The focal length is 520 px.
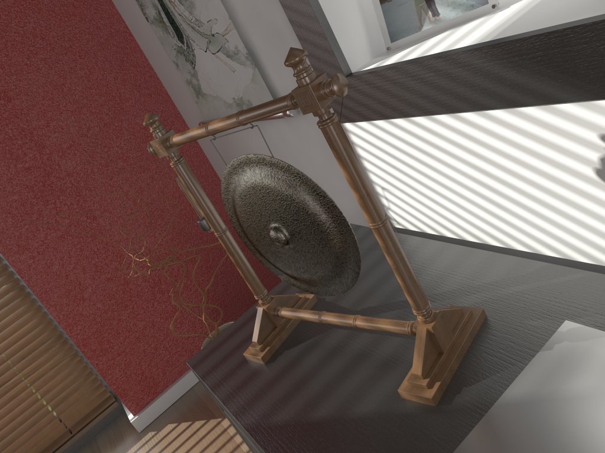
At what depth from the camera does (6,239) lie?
6.06 ft

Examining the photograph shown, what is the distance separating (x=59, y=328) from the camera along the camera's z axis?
2.16 metres

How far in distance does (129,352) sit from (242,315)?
1.09 meters

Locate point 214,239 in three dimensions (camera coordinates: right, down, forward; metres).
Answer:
(-0.38, 0.05, 2.23)

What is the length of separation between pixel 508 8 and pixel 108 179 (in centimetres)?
157

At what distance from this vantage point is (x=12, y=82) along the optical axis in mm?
1798

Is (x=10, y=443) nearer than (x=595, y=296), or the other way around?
(x=595, y=296)

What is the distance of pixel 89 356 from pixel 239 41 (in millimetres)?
1382

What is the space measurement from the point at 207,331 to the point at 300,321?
1.28 metres

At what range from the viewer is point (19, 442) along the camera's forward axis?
82.7 inches

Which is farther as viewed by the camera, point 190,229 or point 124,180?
point 190,229

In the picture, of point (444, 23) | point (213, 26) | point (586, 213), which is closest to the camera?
point (586, 213)

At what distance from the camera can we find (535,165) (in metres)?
0.83

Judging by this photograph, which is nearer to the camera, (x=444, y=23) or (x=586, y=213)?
(x=586, y=213)

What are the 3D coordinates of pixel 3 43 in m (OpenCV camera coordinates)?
(-1.01, -0.62, 1.77)

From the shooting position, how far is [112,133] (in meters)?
1.98

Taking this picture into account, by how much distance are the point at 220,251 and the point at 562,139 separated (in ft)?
5.50

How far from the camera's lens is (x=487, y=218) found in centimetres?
101

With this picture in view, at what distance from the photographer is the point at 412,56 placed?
2.98 ft

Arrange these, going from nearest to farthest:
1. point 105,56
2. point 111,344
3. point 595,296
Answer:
1. point 595,296
2. point 105,56
3. point 111,344

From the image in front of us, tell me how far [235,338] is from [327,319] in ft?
0.98

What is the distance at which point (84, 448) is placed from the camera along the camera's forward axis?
88.1 inches

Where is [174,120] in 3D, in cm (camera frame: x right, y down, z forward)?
(-51, -42, 208)
